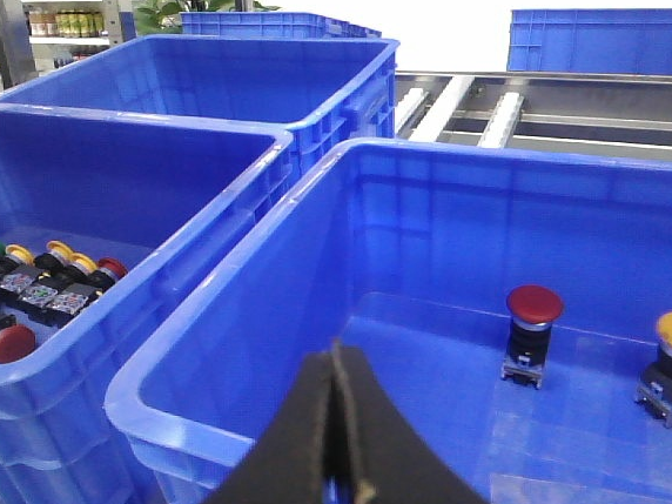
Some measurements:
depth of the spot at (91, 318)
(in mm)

318 millimeters

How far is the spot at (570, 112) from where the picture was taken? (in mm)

1051 millimeters

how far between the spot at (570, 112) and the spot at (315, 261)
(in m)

0.784 meters

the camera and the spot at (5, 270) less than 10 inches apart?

no

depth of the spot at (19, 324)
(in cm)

57.4 centimeters

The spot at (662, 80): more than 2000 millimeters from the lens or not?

no

